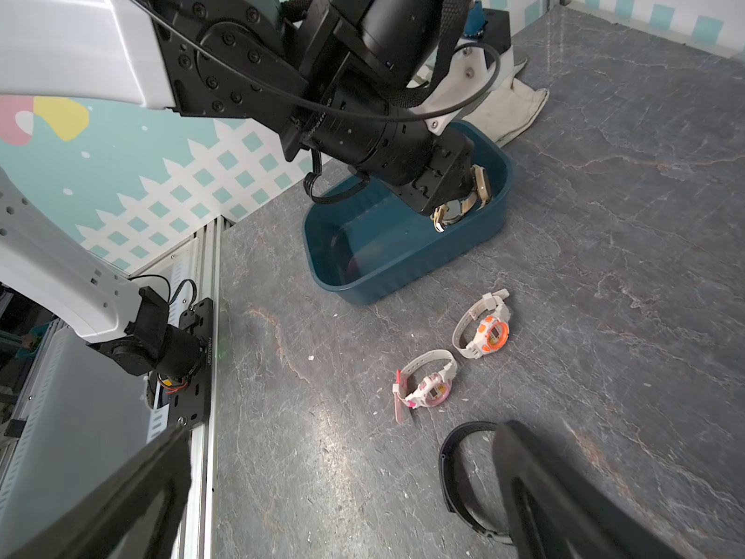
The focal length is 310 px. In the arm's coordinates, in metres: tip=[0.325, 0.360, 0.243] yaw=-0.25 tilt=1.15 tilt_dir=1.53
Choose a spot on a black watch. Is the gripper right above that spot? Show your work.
Black watch: at (461, 474)
Going straight down, the gripper lands at: (457, 494)
Error right in the image ≈ 0.004 m
Error up in the image ≈ 0.013 m
Image right, in the arm's axes = (cos(yaw), sin(yaw)) = (cos(-0.25), sin(-0.25)) = (0.969, -0.247)
Image up, in the arm's axes = (-sin(yaw), cos(yaw)) = (0.247, 0.969)
Move = error right × image right + error up × image up = 0.004 × (0.969, -0.247) + 0.013 × (0.247, 0.969) = (0.007, 0.012) m
New position = tip + move = (0.325, 0.360) + (0.007, 0.012) = (0.332, 0.372) m
Length of the move = √(0.007² + 0.012²) = 0.014 m
Lined up (within 0.02 m)? 0.014 < 0.02, so yes
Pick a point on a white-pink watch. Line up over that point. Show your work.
White-pink watch: at (427, 387)
Going straight down, the gripper lands at: (457, 494)
Error right in the image ≈ -0.008 m
Error up in the image ≈ 0.074 m
Image right, in the arm's axes = (cos(yaw), sin(yaw)) = (cos(-0.25), sin(-0.25)) = (0.969, -0.247)
Image up, in the arm's axes = (-sin(yaw), cos(yaw)) = (0.247, 0.969)
Move = error right × image right + error up × image up = -0.008 × (0.969, -0.247) + 0.074 × (0.247, 0.969) = (0.011, 0.074) m
New position = tip + move = (0.325, 0.360) + (0.011, 0.074) = (0.336, 0.434) m
Length of the move = √(0.011² + 0.074²) = 0.075 m
Lined up to begin with (within 0.02 m)? 0.075 ≥ 0.02, so no
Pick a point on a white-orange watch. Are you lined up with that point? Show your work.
White-orange watch: at (482, 333)
Going straight down, the gripper lands at: (457, 494)
Error right in the image ≈ 0.049 m
Error up in the image ≈ 0.112 m
Image right, in the arm's axes = (cos(yaw), sin(yaw)) = (cos(-0.25), sin(-0.25)) = (0.969, -0.247)
Image up, in the arm's axes = (-sin(yaw), cos(yaw)) = (0.247, 0.969)
Move = error right × image right + error up × image up = 0.049 × (0.969, -0.247) + 0.112 × (0.247, 0.969) = (0.075, 0.096) m
New position = tip + move = (0.325, 0.360) + (0.075, 0.096) = (0.400, 0.456) m
Length of the move = √(0.075² + 0.096²) = 0.122 m
Lined up (within 0.02 m)? 0.122 ≥ 0.02, so no
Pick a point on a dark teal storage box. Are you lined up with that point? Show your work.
Dark teal storage box: at (408, 270)
Going straight down, the gripper lands at: (457, 494)
Error right in the image ≈ -0.009 m
Error up in the image ≈ 0.194 m
Image right, in the arm's axes = (cos(yaw), sin(yaw)) = (cos(-0.25), sin(-0.25)) = (0.969, -0.247)
Image up, in the arm's axes = (-sin(yaw), cos(yaw)) = (0.247, 0.969)
Move = error right × image right + error up × image up = -0.009 × (0.969, -0.247) + 0.194 × (0.247, 0.969) = (0.039, 0.190) m
New position = tip + move = (0.325, 0.360) + (0.039, 0.190) = (0.364, 0.550) m
Length of the move = √(0.039² + 0.190²) = 0.194 m
Lined up (within 0.02 m)? 0.194 ≥ 0.02, so no
